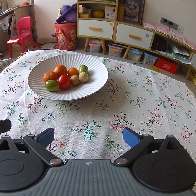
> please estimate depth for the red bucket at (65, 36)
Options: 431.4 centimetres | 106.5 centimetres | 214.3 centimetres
106.5 centimetres
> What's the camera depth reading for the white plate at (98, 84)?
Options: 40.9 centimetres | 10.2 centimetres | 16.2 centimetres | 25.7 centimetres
25.7 centimetres
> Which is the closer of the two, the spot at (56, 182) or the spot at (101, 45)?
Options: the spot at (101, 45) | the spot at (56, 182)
the spot at (56, 182)
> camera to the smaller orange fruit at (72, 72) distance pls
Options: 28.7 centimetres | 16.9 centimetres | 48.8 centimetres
28.7 centimetres
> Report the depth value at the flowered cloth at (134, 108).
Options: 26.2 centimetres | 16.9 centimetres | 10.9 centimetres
26.2 centimetres
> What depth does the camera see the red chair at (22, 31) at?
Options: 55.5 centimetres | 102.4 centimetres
102.4 centimetres
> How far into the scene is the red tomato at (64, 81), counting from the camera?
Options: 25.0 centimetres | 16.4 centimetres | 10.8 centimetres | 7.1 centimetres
25.0 centimetres
